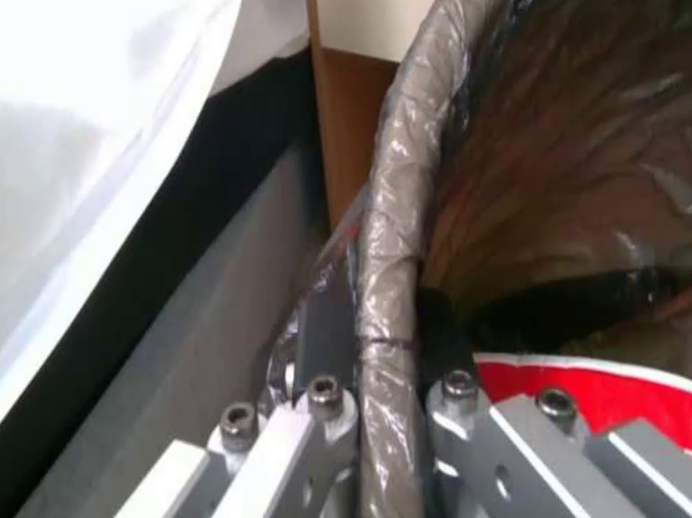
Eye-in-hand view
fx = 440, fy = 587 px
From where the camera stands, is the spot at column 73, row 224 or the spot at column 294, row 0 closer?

the spot at column 73, row 224

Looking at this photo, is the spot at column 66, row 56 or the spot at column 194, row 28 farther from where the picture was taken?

the spot at column 194, row 28

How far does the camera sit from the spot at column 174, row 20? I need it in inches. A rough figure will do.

~10 inches

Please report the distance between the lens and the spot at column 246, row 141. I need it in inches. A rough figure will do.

~19 inches

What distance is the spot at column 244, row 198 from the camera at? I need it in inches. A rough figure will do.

~20 inches

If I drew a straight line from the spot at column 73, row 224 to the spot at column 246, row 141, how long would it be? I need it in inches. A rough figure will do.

~10 inches

